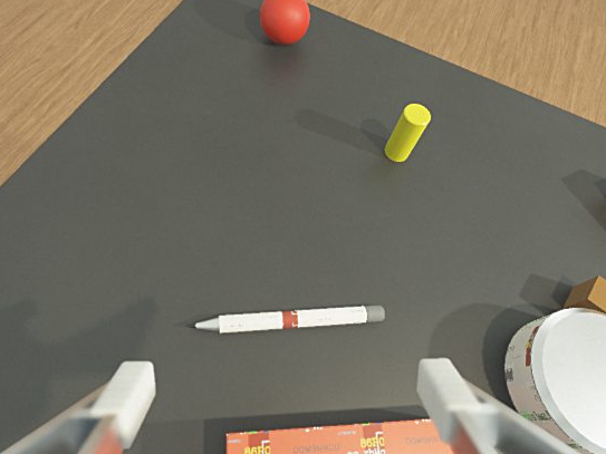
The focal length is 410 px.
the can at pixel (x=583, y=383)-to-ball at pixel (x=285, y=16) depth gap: 10.7 cm
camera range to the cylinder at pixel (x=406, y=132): 30.3 cm
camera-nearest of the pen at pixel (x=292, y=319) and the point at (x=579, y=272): the pen at pixel (x=292, y=319)
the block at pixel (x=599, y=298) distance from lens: 27.5 cm
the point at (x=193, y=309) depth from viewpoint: 25.7 cm
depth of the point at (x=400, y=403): 24.9 cm
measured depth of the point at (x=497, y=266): 30.2 cm
